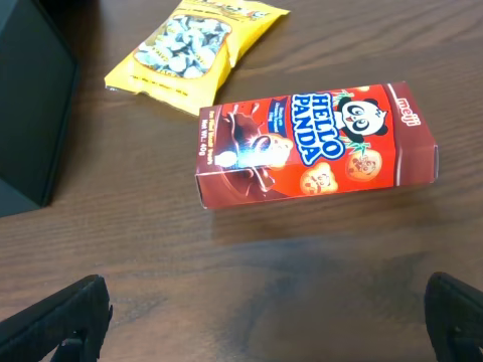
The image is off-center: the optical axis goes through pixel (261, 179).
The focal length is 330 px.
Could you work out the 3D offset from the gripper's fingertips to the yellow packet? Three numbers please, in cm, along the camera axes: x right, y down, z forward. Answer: (-7.3, -13.0, 18.5)
